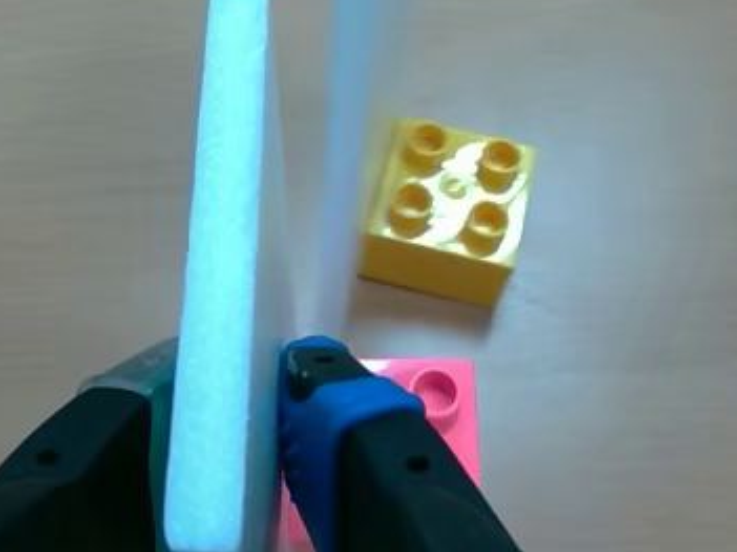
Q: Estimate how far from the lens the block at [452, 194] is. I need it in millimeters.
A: 182 millimetres.
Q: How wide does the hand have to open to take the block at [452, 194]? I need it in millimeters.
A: 33 millimetres.
